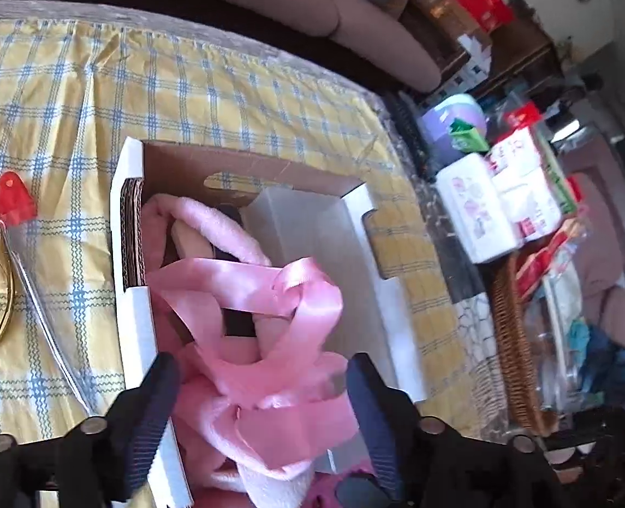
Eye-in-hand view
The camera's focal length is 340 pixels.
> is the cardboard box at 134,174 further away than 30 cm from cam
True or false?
False
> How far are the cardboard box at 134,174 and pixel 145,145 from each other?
About 2.1 cm
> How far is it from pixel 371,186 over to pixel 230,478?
About 33.6 cm
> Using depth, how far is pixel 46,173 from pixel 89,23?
About 19.4 cm
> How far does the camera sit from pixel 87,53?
About 20.0 cm
